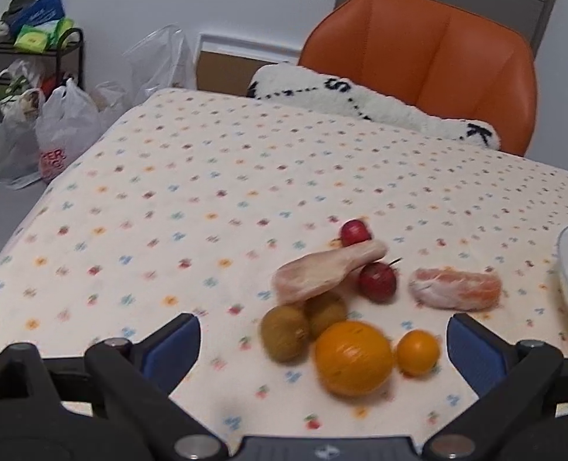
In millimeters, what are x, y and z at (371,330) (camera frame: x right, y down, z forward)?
(42, 49, 206)

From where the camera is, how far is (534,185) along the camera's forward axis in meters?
0.472

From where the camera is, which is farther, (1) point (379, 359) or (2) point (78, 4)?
(2) point (78, 4)

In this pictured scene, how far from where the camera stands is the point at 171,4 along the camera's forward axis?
1.505m

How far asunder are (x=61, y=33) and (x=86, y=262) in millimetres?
1584

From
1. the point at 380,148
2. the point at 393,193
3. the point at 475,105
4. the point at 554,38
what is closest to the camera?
the point at 393,193

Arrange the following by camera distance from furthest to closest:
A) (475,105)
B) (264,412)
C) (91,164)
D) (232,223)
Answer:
(475,105) > (91,164) > (232,223) > (264,412)

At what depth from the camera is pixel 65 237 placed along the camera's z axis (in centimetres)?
26.1

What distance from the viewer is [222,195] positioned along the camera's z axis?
0.332 m

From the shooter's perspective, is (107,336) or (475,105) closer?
(107,336)

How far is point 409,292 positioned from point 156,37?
1395mm

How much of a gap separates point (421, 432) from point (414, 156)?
33.5 centimetres

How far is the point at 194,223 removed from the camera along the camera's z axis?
0.299 meters

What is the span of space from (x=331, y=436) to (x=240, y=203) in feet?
0.627

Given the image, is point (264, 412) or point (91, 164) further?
point (91, 164)

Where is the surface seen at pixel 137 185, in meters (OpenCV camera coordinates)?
(-0.113, -0.034, 0.324)

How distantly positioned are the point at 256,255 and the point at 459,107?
0.661 meters

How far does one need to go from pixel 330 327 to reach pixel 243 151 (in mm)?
233

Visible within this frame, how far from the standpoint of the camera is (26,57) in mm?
1415

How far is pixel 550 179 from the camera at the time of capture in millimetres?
503

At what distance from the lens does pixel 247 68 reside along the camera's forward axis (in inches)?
62.23

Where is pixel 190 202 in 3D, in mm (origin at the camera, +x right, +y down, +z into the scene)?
(-70, -20, 317)

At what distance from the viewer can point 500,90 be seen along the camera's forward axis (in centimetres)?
71.4
